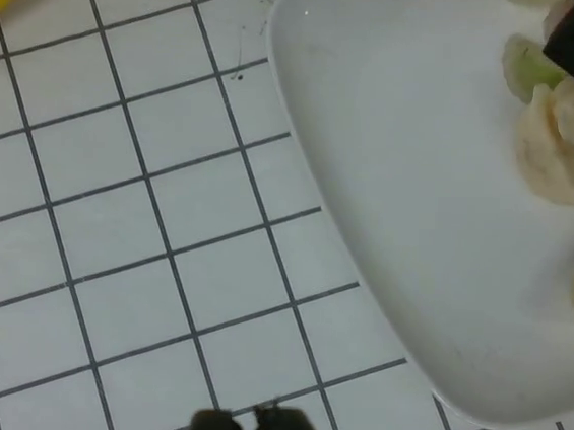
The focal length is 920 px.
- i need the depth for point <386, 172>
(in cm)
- 42.8 centimeters.
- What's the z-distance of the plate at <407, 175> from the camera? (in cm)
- 42.9 centimeters.
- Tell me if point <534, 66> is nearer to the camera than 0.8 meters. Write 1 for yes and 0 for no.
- 1
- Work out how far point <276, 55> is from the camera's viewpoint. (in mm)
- 420 millimeters.
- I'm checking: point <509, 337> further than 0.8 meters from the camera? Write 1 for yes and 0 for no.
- 0
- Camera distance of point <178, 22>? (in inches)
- 17.7 inches.
